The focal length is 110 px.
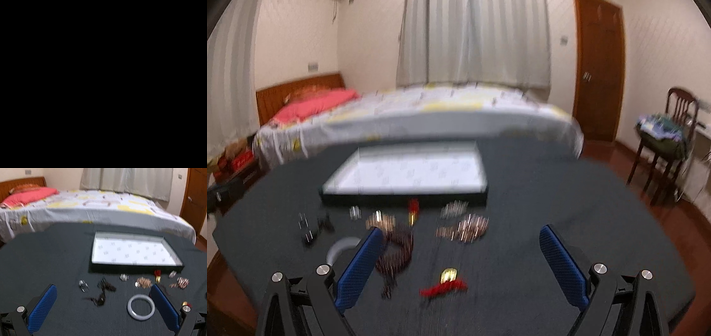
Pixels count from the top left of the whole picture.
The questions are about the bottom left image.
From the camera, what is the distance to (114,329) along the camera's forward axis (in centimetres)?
19.7

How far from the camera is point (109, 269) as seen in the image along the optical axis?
1.098 feet

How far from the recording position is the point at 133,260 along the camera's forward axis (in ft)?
1.277

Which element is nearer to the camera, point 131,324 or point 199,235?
point 131,324

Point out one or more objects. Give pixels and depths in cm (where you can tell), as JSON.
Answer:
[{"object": "dark worktop", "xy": [30, 263], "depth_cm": 33.8}, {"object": "bed", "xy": [86, 208], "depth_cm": 72.2}, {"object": "coppery bracelet", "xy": [143, 282]}, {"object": "shallow tray", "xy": [136, 266], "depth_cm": 32.5}, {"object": "wooden door", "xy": [196, 189]}, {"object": "dark necklace", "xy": [104, 292]}]

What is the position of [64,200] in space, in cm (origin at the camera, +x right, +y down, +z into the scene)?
(-38.5, -50.5, 99.1)

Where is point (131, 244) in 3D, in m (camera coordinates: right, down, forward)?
(0.120, -0.032, 0.478)

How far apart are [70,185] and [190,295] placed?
2334mm

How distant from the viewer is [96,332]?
190 millimetres

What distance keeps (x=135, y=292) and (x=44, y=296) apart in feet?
0.815

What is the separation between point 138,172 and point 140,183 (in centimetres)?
20.3

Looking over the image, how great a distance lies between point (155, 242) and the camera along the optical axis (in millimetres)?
511

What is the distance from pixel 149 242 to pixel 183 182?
2.195 m

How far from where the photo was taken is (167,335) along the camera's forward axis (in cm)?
17.3

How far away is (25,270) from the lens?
308 millimetres

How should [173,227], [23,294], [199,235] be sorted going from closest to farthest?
1. [23,294]
2. [173,227]
3. [199,235]

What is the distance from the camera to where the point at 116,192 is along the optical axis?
1839 mm

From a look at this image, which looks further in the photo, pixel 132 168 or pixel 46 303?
pixel 132 168
